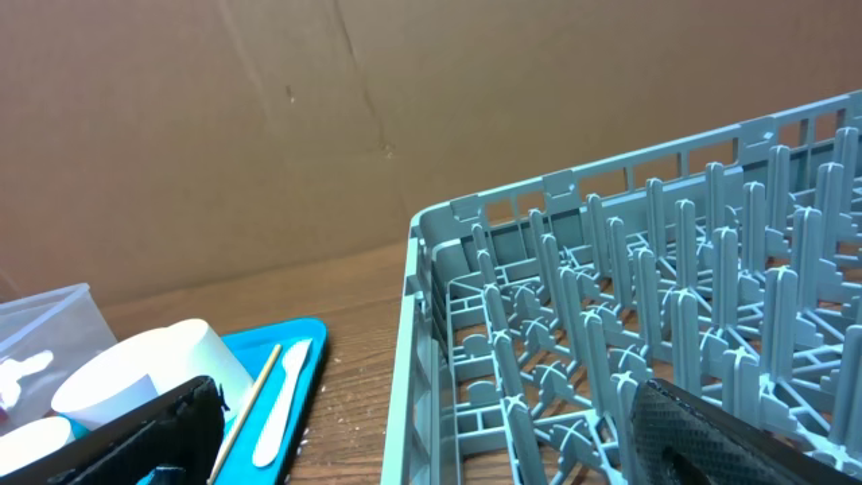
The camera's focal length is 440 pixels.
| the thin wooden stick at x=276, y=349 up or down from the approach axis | Down. |
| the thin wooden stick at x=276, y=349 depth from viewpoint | 0.467 metres. |
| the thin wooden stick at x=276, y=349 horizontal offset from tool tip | 0.163 metres to the left. |
